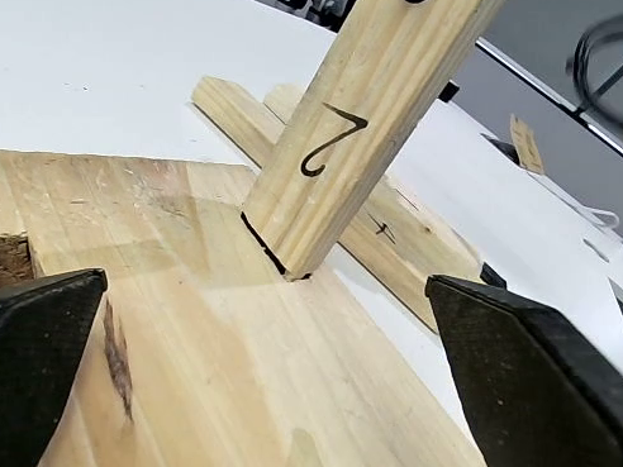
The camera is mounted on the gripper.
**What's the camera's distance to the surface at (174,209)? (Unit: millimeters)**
Estimated at 154 millimeters.

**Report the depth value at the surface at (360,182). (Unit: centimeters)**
15.8 centimeters or so.

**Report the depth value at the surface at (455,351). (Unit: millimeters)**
Roughly 89 millimeters.

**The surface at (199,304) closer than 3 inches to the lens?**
No.

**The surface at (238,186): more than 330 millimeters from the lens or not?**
No.

